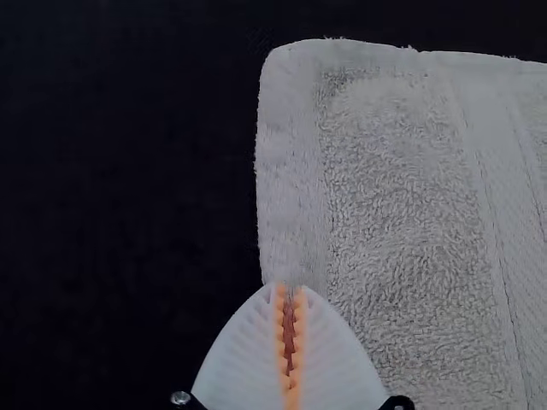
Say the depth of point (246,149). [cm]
14.5 centimeters
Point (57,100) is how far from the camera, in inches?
6.3 inches
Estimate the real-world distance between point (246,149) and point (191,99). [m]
0.031 meters
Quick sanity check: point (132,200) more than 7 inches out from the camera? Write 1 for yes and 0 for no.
0
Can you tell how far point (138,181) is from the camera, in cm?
14.3 centimeters
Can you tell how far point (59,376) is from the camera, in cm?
11.4 centimeters
